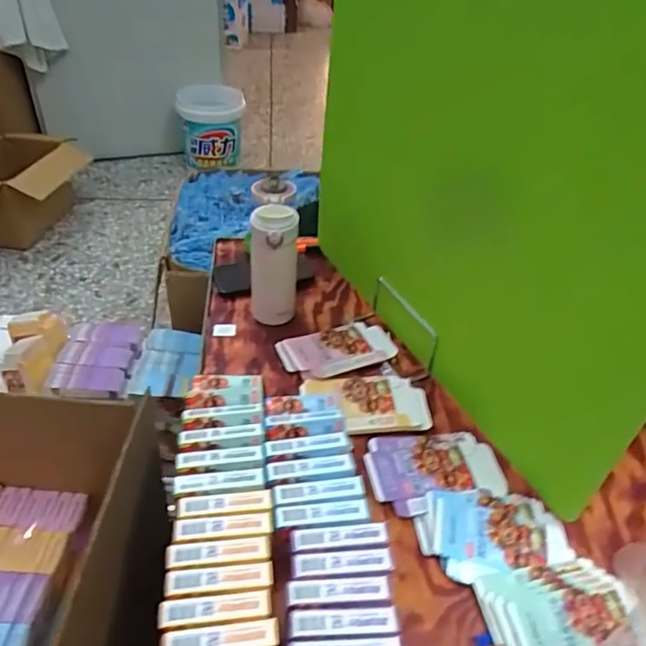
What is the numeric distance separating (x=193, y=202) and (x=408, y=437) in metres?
0.885

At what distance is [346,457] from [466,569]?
0.166 metres

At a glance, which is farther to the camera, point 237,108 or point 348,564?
point 237,108

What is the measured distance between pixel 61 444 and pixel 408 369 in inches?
20.14

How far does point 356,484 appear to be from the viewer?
0.581m

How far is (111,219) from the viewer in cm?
234.6

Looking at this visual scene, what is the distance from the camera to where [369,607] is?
19.28 inches

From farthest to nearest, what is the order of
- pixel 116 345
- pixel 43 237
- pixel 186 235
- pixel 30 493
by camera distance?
pixel 43 237 > pixel 186 235 > pixel 116 345 > pixel 30 493

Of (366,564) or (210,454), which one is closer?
(366,564)

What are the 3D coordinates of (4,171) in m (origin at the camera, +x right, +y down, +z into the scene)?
(-1.233, -0.585, 2.085)

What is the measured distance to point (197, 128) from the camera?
2.614 metres

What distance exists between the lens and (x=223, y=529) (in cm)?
53.5

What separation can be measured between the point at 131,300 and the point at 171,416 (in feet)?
3.245

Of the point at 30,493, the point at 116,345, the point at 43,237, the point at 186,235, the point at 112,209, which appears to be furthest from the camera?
the point at 112,209

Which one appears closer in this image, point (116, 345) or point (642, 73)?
point (642, 73)

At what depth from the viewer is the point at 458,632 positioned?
54.1cm

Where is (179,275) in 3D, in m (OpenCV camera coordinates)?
(-0.292, -0.096, 1.112)

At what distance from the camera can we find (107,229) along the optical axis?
2.301 m

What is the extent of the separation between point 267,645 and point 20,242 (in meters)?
2.306

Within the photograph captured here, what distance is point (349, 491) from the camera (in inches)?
22.65

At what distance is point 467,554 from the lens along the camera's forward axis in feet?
1.938

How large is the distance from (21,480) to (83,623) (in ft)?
0.818

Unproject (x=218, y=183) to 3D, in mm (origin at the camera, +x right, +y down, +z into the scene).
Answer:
(-277, -368, 1449)
